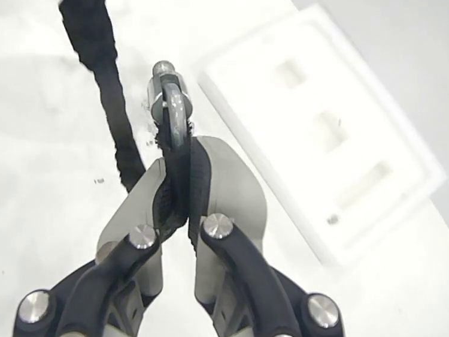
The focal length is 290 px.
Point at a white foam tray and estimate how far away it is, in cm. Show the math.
Position in the image: (343, 159)
Endpoints: (254, 34), (391, 229)
Size in the image = √((391 - 254)² + (229 - 34)²) = 238 px
Actual size ≈ 31.7 cm
Depth = focal length · actual size / size in the image = 290 · 31.7 / 238 = 38.6 cm
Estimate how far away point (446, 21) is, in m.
1.235
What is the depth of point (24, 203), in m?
0.360
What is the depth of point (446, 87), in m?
1.158
